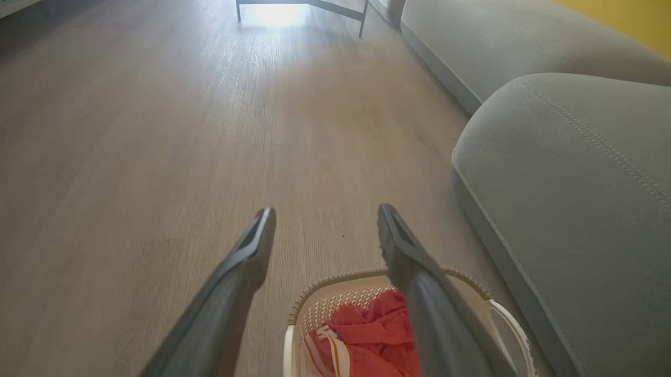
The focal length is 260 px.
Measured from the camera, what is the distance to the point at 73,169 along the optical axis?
628 mm

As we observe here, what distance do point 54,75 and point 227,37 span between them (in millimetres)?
708

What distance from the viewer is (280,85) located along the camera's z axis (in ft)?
3.371

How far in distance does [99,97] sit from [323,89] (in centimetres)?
78.3

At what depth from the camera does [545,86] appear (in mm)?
445

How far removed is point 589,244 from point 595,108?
0.220m

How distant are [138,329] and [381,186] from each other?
598mm

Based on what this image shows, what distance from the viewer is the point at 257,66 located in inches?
43.57

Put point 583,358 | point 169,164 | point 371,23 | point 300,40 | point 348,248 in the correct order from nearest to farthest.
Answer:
point 583,358 → point 348,248 → point 169,164 → point 300,40 → point 371,23

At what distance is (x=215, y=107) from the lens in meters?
0.880

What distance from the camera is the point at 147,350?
40.1 cm

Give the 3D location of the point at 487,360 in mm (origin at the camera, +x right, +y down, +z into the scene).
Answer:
(32, 38, 52)

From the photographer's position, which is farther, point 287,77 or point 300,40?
point 300,40

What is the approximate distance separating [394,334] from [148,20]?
181.3 centimetres

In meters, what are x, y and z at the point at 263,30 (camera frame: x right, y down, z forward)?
(-0.384, -0.816, 1.387)

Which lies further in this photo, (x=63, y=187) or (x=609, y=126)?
(x=63, y=187)

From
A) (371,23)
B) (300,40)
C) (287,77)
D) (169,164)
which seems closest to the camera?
(169,164)

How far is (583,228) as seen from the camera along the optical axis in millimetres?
356

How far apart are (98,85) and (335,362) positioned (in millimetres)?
1167

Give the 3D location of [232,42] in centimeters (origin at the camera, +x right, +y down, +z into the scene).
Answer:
(-49.7, -67.7, 124.5)

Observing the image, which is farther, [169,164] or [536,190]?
[169,164]

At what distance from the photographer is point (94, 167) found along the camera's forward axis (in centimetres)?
64.3

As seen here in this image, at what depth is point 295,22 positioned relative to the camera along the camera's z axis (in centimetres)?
152.3
